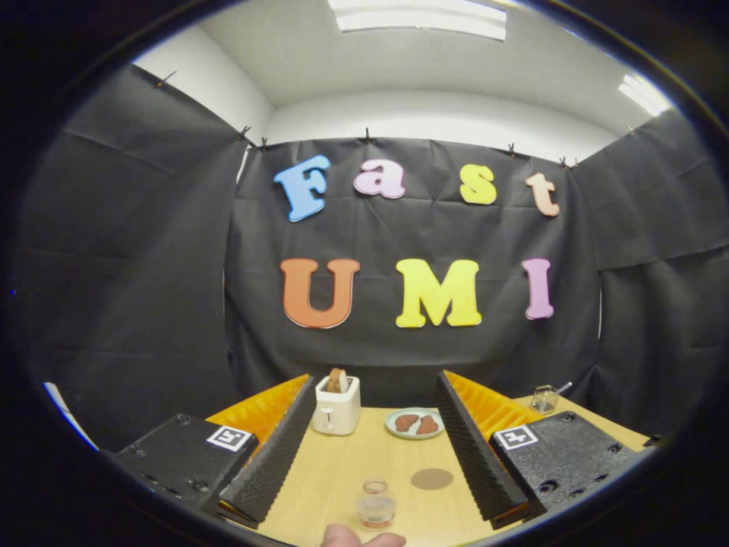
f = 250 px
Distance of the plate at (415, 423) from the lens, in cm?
about 65.5 cm
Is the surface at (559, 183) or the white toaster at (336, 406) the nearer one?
the white toaster at (336, 406)
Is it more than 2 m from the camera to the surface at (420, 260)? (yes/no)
no
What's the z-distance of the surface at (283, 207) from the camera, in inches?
about 42.2 in
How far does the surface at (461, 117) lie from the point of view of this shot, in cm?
about 128.7 cm
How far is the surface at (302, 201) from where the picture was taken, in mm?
about 1071 mm
